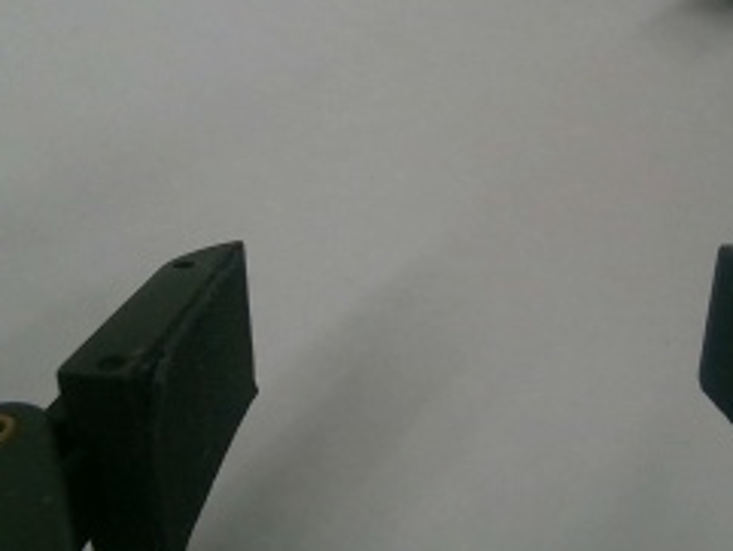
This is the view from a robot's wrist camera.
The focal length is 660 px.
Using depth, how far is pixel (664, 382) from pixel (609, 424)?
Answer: 25 mm
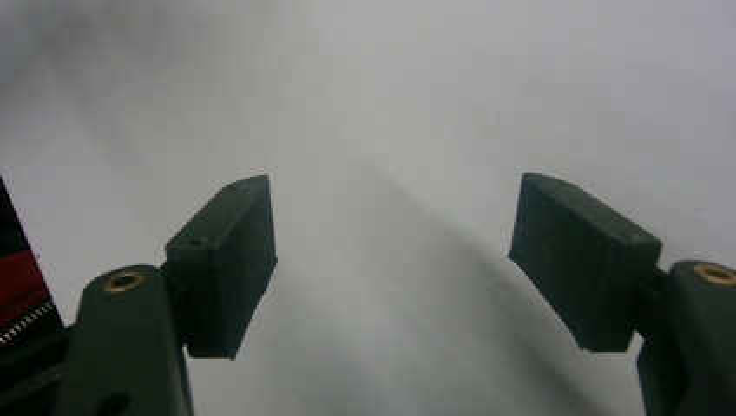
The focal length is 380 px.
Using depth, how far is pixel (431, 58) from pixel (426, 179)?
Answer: 64 mm
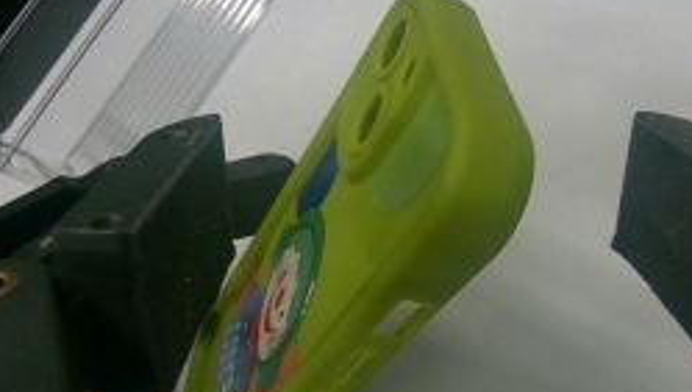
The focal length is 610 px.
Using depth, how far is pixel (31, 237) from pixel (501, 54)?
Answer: 182 mm
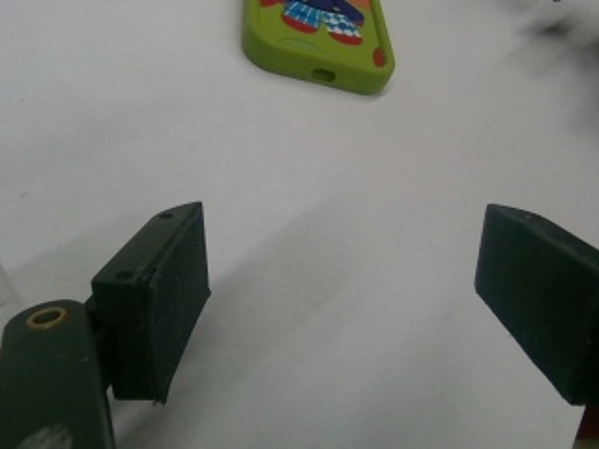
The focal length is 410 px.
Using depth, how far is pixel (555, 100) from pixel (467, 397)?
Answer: 225 mm
